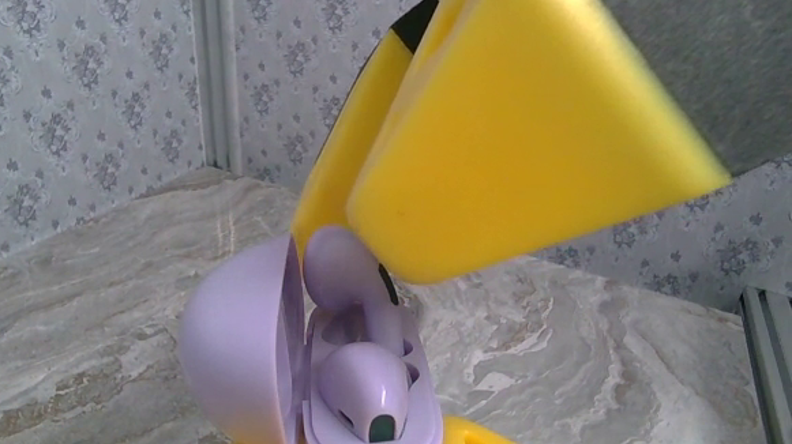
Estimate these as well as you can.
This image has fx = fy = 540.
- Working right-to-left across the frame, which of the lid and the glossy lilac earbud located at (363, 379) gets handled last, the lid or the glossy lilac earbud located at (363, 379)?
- The lid
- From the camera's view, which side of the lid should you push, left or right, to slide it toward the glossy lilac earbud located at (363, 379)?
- Left
